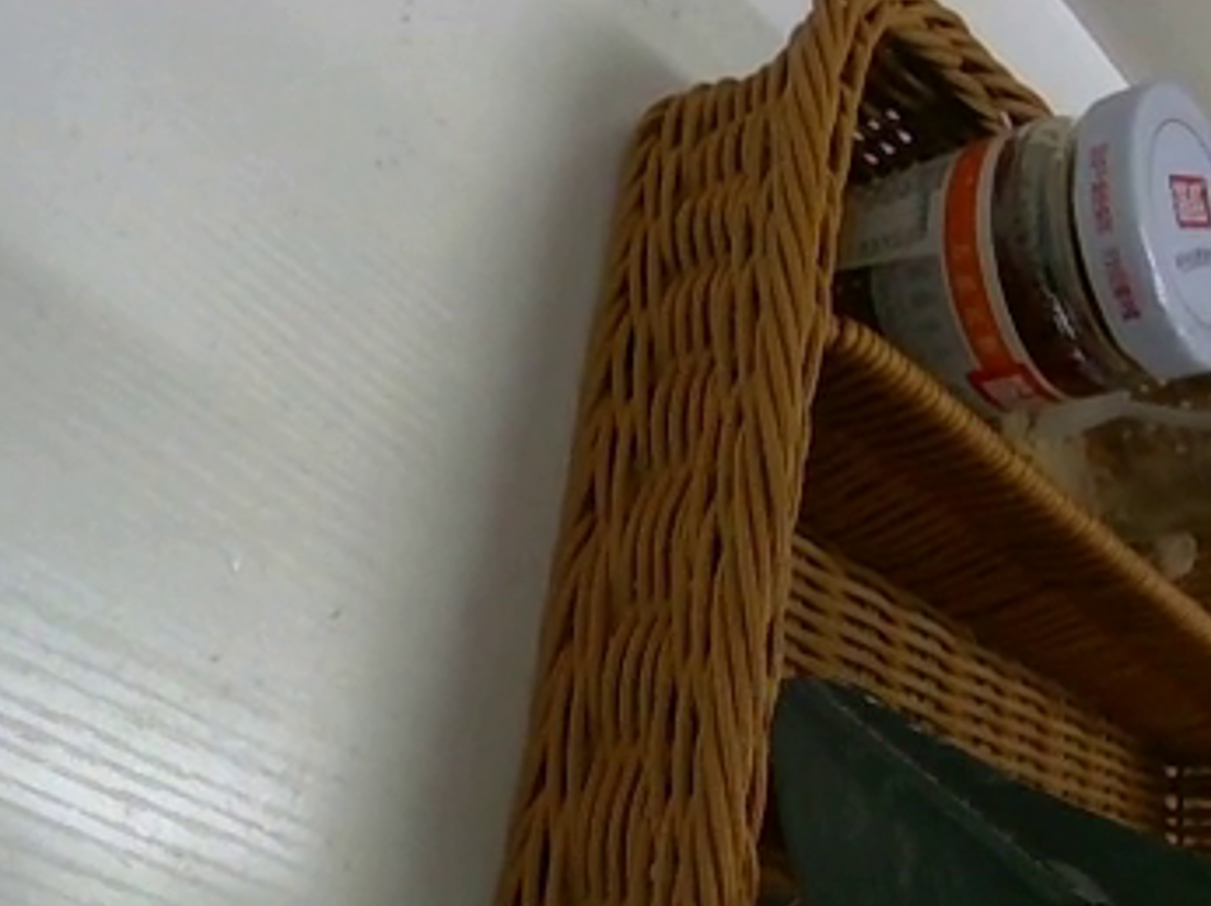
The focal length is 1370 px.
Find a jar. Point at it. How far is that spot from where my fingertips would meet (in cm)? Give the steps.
Where the fingertips would meet: pixel (367, 710), depth ≈ 14.9 cm
Jar: pixel (1055, 260), depth ≈ 27.4 cm
Ahead = object depth - fingertip depth = 27.4 - 14.9 = 12.5 cm
Right of the fingertips ≈ 13.5 cm
Down from the fingertips ≈ -7.7 cm
Total distance = √(ahead² + right² + down²) = √(12.5² + 13.5² + (-7.7)²) = 19.9 cm
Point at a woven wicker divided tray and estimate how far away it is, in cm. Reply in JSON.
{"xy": [691, 554], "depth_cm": 25.6}
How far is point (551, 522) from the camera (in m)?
0.296
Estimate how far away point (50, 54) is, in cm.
24.1
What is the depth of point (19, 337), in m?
0.228
